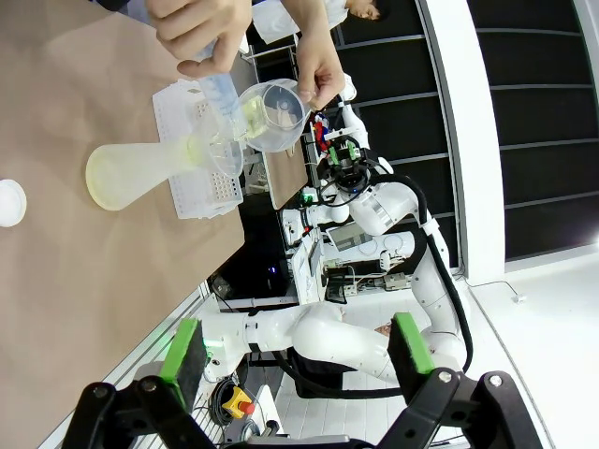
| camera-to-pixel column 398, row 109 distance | 4.6m |
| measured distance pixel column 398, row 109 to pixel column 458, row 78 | 1.0m |
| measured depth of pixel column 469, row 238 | 4.6m |
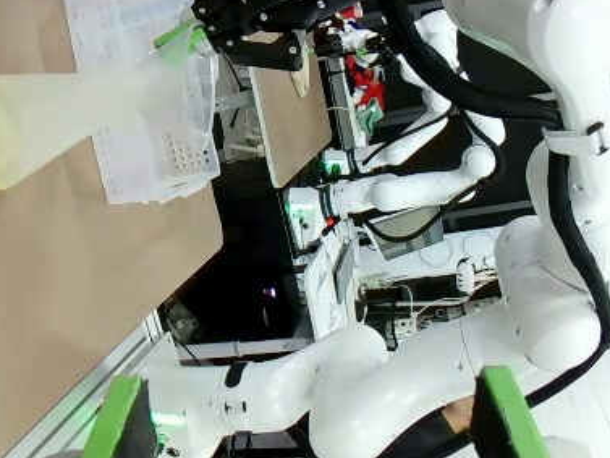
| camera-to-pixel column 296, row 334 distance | 3.0m |
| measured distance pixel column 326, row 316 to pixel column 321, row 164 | 0.8m |
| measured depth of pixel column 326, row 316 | 2.1m |
